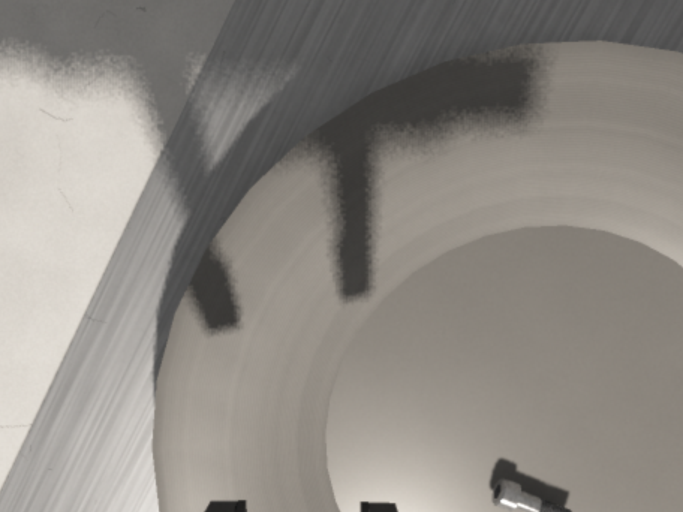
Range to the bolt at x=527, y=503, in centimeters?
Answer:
Around 22.5 cm
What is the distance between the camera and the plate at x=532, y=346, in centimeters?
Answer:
Around 22.4 cm
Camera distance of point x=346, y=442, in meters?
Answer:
Around 0.230 m
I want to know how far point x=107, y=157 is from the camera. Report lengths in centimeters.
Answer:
Around 22.0 cm
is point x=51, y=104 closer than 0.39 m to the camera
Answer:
Yes
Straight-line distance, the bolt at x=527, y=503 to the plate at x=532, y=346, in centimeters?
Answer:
Around 5.1 cm
